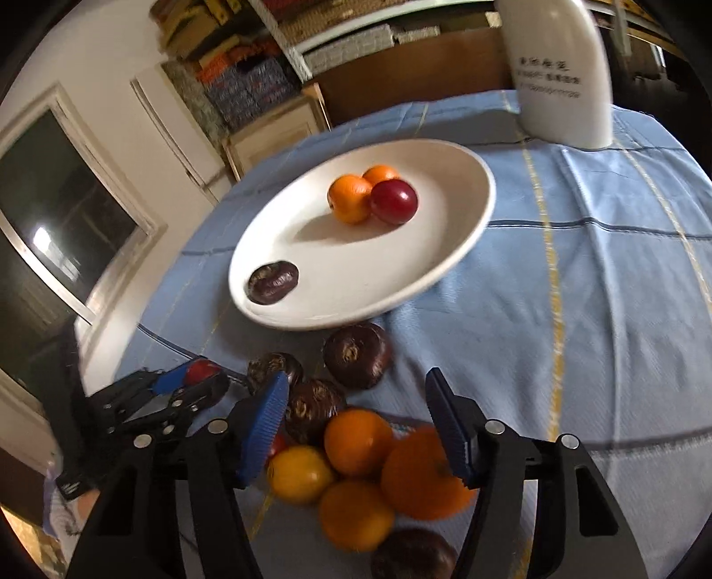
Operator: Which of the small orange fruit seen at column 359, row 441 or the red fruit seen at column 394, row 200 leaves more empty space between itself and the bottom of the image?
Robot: The red fruit.
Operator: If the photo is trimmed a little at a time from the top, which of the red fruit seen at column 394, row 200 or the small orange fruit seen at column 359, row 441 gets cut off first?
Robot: The red fruit.
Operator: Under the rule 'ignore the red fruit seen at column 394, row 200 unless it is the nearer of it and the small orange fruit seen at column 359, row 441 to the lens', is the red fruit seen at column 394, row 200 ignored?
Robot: Yes.
